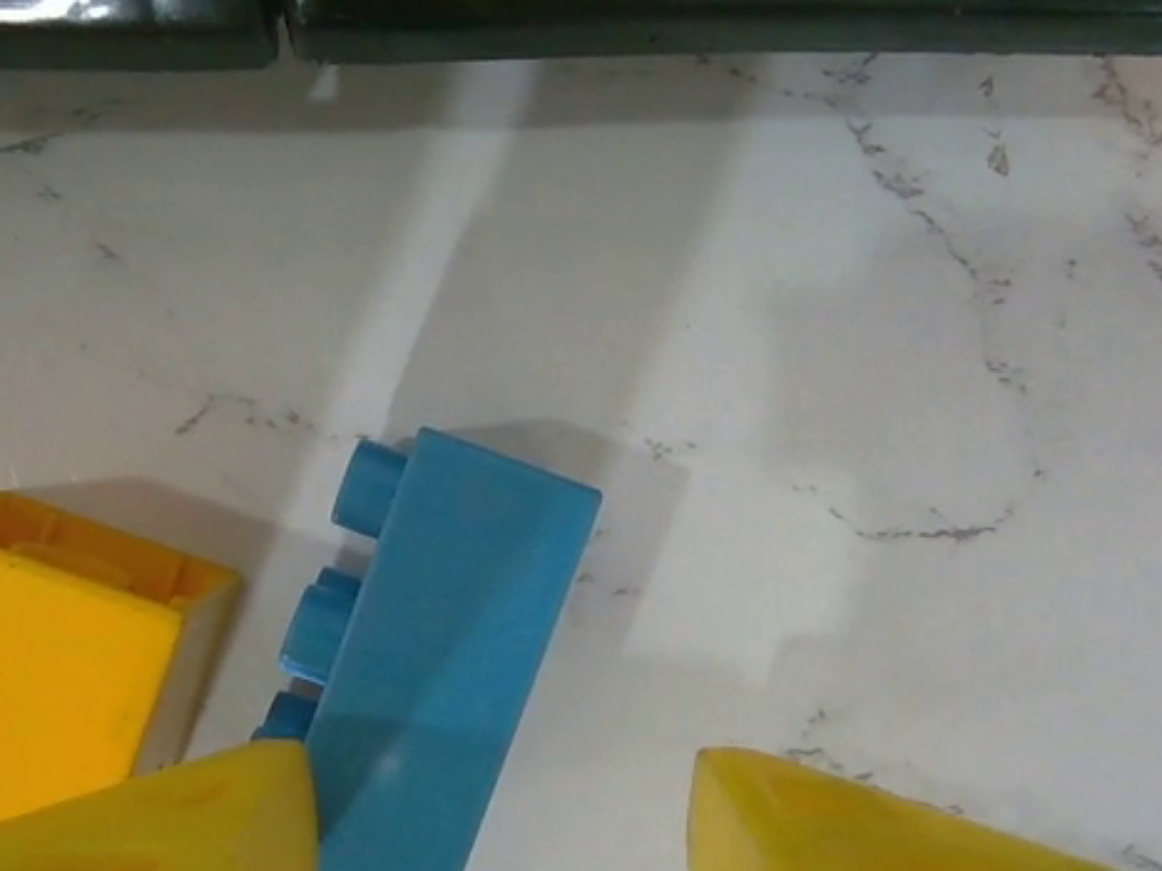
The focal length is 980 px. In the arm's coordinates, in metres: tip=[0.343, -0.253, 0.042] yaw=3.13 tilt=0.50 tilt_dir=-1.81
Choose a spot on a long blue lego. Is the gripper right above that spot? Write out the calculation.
Long blue lego: at (441, 698)
Where the gripper would land: (502, 791)
Offset right in the picture: about -0.006 m
Offset up in the picture: about 0.010 m
Picture right, in the arm's axes = (cos(yaw), sin(yaw)) = (cos(3.13), sin(3.13)) = (-1.000, 0.012)
Picture up, in the arm's axes = (-sin(yaw), cos(yaw)) = (-0.012, -1.000)
Move = offset right * picture right + offset up * picture up = -0.006 * (-1.000, 0.012) + 0.010 * (-0.012, -1.000) = (0.006, -0.010) m
New position = tip + move = (0.343, -0.253) + (0.006, -0.010) = (0.349, -0.263) m
Distance to move = sqrt(0.006^2 + (-0.010)^2) = 0.012 m
Lined up (within 0.02 m)? 0.012 < 0.02, so yes
